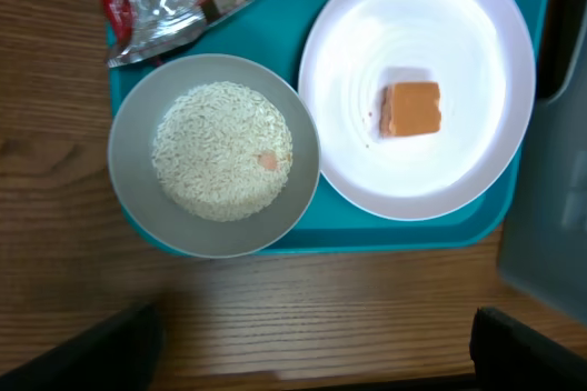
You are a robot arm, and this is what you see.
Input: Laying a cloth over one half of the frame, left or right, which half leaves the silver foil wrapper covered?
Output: left
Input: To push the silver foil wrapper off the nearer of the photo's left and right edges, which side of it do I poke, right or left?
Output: right
